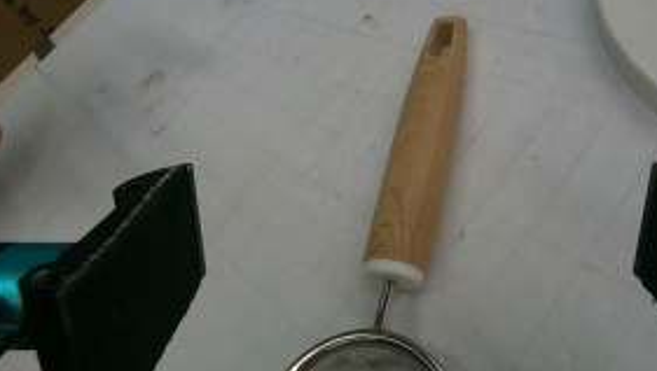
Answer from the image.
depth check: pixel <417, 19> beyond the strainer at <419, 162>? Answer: yes
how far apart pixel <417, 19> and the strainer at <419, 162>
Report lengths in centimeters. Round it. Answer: 10 cm
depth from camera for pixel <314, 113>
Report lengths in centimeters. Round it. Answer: 24 cm
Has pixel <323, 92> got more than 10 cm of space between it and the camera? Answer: yes
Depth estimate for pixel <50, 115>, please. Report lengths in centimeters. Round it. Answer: 39 cm
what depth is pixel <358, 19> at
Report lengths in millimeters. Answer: 267 mm
